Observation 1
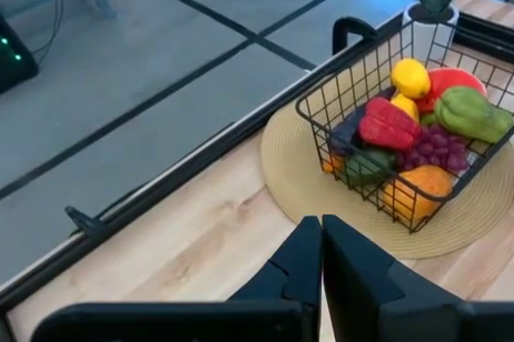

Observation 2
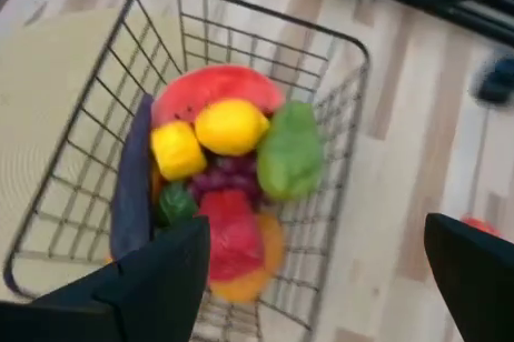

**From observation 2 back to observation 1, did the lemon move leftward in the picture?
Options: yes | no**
no

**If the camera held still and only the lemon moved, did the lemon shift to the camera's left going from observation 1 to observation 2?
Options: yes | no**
yes

